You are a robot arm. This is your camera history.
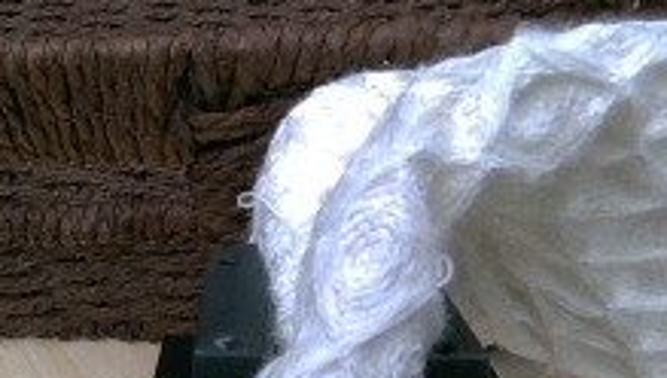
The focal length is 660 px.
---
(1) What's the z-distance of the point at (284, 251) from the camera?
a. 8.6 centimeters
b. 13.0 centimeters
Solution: a. 8.6 centimeters
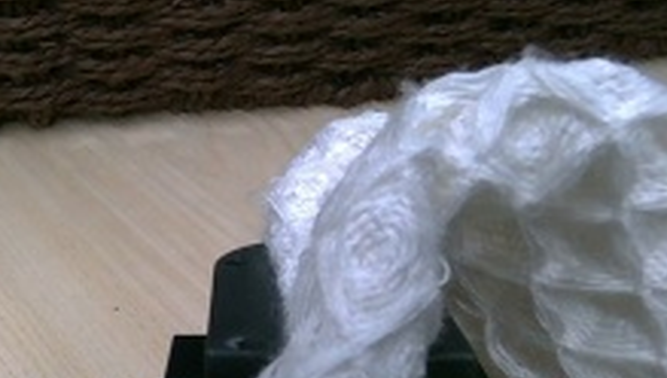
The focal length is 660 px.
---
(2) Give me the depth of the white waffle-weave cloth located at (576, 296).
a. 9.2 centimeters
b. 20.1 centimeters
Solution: a. 9.2 centimeters
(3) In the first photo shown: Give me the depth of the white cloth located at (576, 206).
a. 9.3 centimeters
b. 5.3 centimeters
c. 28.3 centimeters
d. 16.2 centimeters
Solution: a. 9.3 centimeters
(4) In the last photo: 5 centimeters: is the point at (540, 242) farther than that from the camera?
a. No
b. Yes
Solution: b. Yes
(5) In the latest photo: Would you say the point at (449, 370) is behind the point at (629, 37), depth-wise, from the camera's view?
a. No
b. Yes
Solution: a. No
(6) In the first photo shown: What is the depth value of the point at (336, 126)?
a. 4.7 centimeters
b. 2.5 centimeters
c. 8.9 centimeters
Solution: c. 8.9 centimeters
